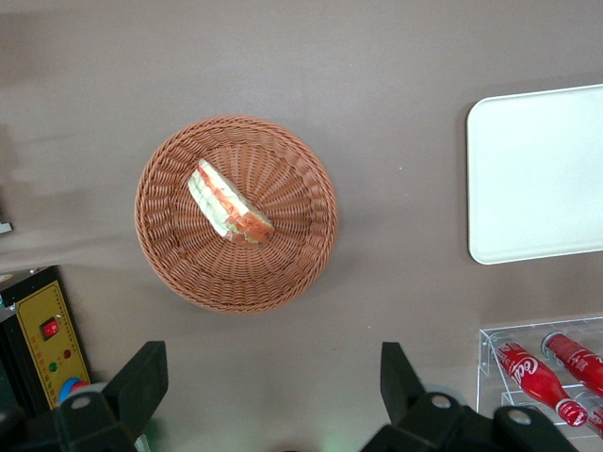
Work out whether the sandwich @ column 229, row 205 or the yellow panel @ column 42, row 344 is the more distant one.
The yellow panel is farther.
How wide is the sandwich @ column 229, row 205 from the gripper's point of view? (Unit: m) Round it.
Around 0.05 m, I'd say.
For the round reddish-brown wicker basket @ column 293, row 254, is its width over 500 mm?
no
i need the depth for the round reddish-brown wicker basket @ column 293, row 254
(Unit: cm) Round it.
That's 58 cm.
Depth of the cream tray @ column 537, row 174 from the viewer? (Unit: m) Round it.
I'd say 0.58 m.
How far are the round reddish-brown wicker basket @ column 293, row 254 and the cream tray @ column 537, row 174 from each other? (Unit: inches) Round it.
It's about 16 in.
